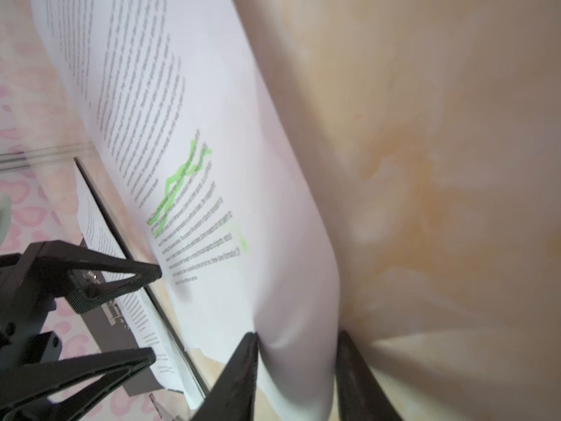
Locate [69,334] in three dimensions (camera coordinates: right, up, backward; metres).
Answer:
(-0.567, -0.314, -0.675)

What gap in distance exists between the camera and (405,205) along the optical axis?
5.9cm

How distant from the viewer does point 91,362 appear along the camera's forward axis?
147 mm

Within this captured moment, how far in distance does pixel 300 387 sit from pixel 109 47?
0.580 ft

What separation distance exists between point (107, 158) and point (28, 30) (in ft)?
0.441

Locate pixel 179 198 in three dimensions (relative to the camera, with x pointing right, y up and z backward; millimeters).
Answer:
(-54, 6, -132)

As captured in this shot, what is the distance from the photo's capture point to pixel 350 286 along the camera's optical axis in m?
0.080

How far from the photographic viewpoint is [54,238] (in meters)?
0.718

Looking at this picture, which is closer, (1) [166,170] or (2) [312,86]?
(2) [312,86]

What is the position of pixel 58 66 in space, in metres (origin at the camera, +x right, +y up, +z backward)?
(-0.180, 0.110, -0.205)

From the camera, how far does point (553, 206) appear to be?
0.041 m

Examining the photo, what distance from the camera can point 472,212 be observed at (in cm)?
5.0

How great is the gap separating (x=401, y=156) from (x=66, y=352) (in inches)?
36.34

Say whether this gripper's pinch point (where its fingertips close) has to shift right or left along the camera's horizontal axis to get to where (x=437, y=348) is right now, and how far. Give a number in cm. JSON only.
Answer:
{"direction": "right", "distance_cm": 4.1}

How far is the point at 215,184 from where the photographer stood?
10.1 cm

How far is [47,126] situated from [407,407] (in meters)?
0.460

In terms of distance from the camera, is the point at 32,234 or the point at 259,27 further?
the point at 32,234

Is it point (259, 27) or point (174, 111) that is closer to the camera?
point (259, 27)

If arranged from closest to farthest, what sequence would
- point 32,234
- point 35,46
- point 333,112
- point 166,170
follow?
point 333,112 < point 166,170 < point 35,46 < point 32,234

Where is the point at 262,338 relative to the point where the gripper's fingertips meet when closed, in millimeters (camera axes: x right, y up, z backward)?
(-12, 0, -6)

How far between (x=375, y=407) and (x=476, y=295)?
3.6 cm

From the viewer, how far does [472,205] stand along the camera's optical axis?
49 mm

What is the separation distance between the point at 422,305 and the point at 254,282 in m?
0.066

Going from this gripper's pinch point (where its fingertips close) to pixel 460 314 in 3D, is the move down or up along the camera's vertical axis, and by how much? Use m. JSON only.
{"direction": "up", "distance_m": 0.025}

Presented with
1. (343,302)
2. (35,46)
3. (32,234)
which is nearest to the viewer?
(343,302)

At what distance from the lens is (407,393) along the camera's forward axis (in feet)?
0.259

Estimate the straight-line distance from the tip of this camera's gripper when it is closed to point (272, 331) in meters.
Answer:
0.010
